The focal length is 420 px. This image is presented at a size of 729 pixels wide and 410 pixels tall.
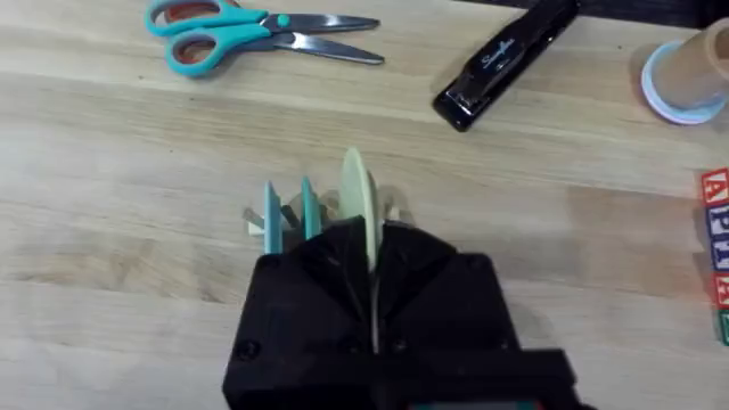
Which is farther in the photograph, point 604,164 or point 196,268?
point 604,164

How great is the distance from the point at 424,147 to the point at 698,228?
0.26m

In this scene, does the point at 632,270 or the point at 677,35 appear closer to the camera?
the point at 632,270

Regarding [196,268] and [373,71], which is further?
[373,71]

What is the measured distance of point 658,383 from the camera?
0.35 m

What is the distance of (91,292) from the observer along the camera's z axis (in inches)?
13.52

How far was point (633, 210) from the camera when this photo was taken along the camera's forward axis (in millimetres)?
378

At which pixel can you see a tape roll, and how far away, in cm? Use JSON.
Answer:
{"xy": [687, 78], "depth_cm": 35.9}

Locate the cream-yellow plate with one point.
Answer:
[355,198]

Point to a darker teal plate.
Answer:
(308,208)

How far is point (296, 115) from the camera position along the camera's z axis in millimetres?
385

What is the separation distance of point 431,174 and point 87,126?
1.027ft

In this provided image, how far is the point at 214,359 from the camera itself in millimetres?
336

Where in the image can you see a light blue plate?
(271, 214)

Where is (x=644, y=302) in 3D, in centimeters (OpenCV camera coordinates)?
(23.8, 9.0, 36.0)

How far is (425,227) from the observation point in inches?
14.46

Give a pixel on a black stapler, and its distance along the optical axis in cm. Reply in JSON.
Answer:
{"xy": [506, 62], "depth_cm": 34.1}

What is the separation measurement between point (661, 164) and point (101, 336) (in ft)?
1.68

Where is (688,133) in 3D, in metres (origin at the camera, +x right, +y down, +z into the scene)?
(0.305, -0.063, 0.398)

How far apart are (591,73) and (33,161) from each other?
52.2 centimetres

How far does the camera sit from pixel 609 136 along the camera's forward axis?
0.39 m

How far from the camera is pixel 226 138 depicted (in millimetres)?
378
